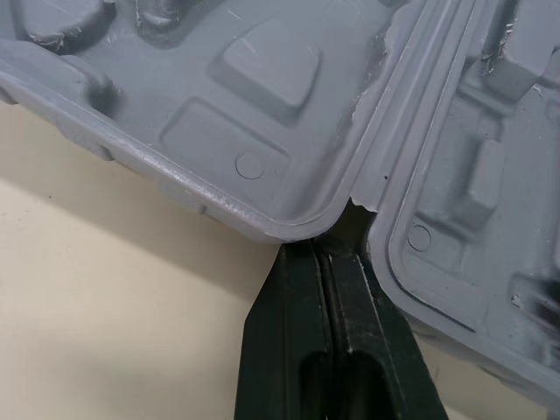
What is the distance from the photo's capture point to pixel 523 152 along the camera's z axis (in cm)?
11.5

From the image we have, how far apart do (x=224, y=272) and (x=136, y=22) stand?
0.240 ft

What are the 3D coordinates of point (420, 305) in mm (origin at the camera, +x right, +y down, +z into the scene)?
(30, 21, 75)

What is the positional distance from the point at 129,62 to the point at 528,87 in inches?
4.93

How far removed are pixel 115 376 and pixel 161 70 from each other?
0.083 metres

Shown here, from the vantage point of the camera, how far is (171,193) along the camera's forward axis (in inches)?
3.00

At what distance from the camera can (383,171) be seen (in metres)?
0.084

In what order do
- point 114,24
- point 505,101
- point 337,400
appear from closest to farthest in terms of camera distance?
point 337,400 < point 114,24 < point 505,101

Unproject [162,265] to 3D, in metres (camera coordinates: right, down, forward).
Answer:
(-0.035, 0.016, 0.100)

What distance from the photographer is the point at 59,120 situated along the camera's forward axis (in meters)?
0.067

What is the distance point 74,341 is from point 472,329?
0.099 m

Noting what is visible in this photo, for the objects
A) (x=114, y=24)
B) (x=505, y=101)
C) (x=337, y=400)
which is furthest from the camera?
(x=505, y=101)

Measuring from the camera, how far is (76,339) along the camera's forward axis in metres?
0.090

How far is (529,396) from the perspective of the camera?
0.276 ft

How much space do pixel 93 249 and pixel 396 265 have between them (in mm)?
82

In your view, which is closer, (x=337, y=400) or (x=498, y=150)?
(x=337, y=400)

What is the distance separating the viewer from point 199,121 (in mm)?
92

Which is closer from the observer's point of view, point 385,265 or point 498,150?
point 385,265

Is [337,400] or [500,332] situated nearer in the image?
[337,400]

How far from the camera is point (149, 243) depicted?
100mm

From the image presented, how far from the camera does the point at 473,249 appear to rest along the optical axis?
9.8 cm

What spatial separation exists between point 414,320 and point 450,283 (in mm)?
17

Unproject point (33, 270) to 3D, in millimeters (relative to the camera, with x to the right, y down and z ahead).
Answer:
(-68, 17, 93)
